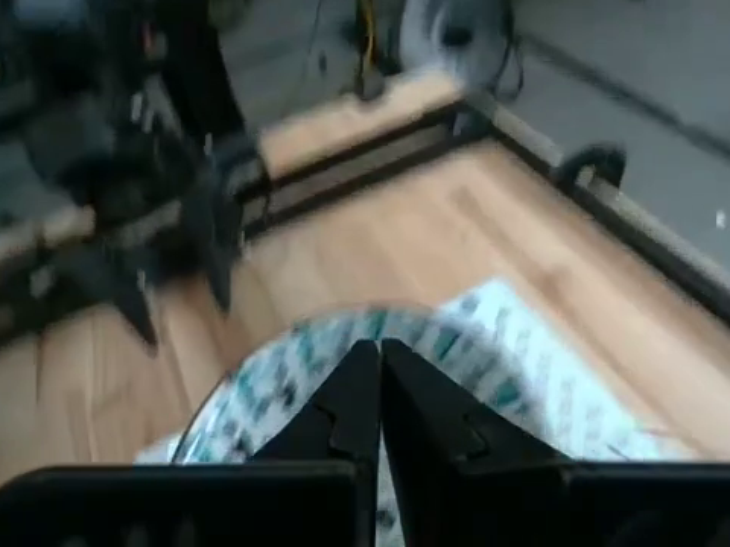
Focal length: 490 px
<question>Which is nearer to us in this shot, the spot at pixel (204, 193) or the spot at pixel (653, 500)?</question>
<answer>the spot at pixel (653, 500)</answer>
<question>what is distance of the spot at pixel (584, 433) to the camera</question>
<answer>22.4 cm</answer>
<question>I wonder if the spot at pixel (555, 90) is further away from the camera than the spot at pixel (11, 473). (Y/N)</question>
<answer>Y</answer>
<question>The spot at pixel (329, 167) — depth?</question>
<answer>57.2 cm</answer>
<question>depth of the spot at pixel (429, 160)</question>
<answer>57.0 cm</answer>
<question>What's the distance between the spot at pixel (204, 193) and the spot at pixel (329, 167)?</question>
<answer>29.0 cm</answer>
